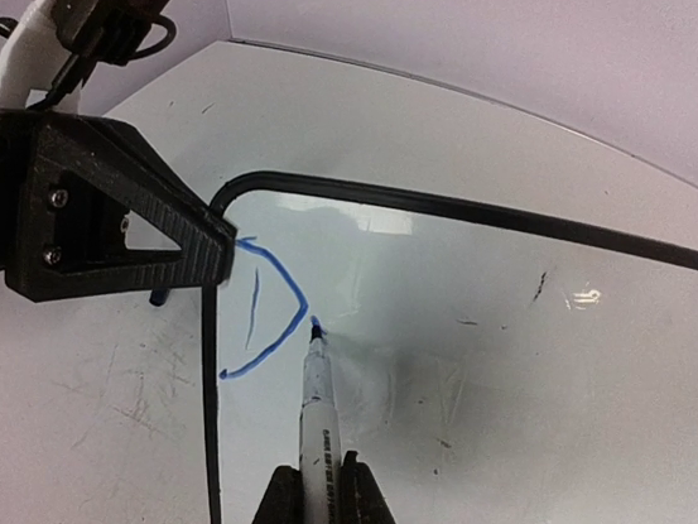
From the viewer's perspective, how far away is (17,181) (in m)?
0.117

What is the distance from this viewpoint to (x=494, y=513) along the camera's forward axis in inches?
5.79

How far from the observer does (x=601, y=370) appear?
121mm

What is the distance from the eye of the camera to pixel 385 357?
0.139 metres

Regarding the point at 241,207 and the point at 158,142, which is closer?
the point at 241,207

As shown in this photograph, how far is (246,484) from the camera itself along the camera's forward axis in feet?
0.563

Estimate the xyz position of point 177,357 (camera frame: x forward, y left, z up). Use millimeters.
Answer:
(303, 128, -72)

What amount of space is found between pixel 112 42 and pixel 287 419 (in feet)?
0.518

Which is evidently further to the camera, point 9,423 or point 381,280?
point 9,423

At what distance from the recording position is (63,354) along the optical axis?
29.9 centimetres

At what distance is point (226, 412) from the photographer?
162 mm

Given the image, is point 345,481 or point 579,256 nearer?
point 345,481

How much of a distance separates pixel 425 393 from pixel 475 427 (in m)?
0.022

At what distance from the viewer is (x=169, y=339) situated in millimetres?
313

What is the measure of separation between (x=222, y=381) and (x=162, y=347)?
179mm

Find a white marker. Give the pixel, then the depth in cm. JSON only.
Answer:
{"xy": [317, 416], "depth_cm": 10.3}

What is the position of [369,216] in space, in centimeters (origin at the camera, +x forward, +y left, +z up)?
(12.7, -0.6, 1.3)

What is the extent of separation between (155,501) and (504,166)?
0.440 metres
